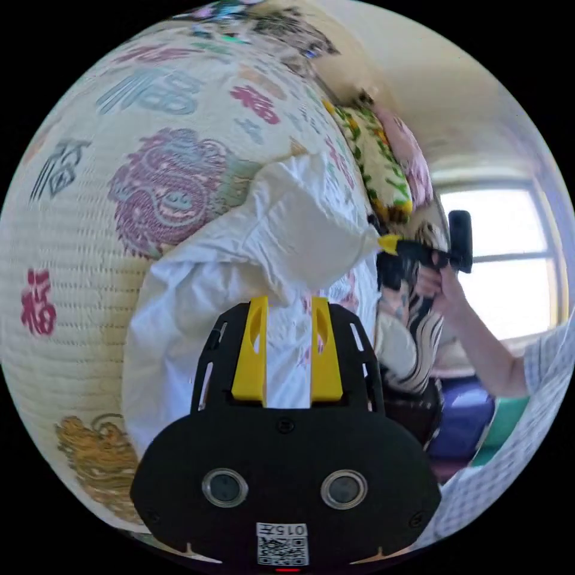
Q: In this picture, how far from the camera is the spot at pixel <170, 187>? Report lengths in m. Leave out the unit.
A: 0.114
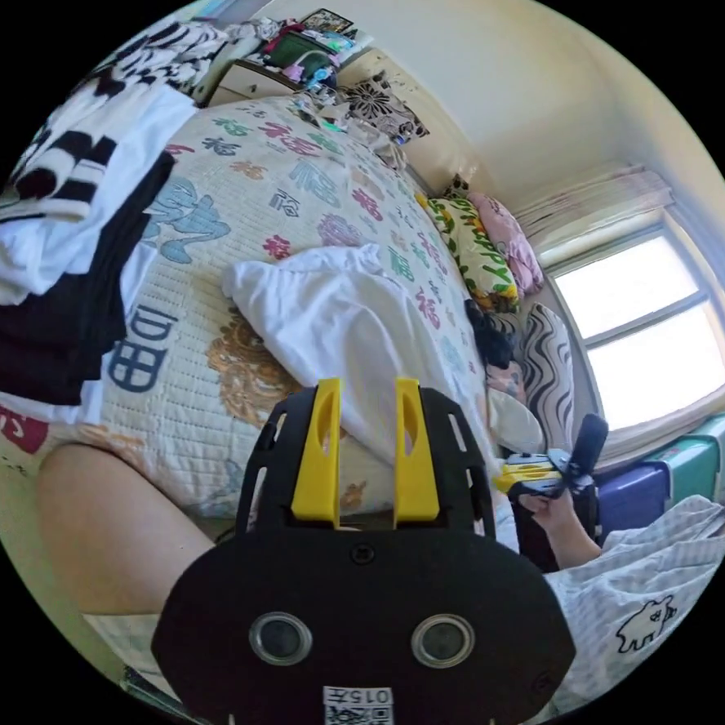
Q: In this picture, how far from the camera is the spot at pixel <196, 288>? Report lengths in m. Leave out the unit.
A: 0.225
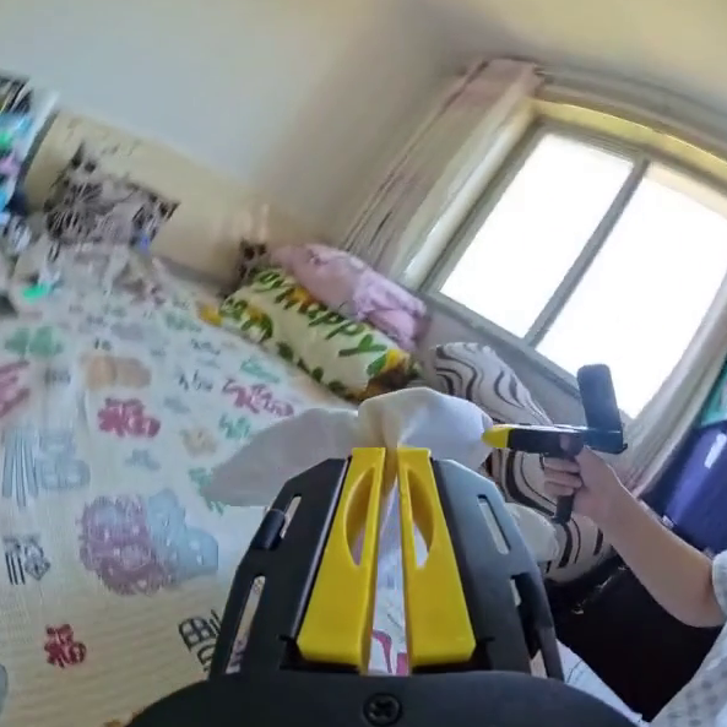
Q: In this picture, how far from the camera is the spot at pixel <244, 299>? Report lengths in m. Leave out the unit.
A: 1.773
